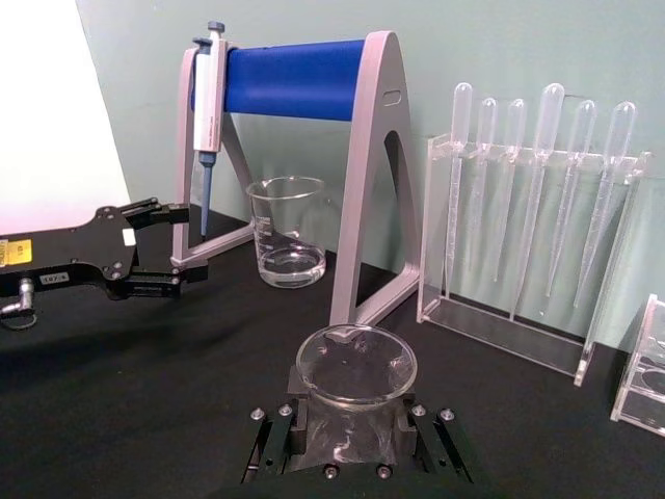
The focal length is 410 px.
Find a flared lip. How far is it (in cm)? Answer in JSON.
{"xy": [317, 184], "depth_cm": 50.2}
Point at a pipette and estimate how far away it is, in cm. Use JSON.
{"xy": [621, 122], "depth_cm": 27.3}
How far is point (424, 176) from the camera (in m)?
0.448
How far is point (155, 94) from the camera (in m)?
0.767
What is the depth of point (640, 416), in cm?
30.1
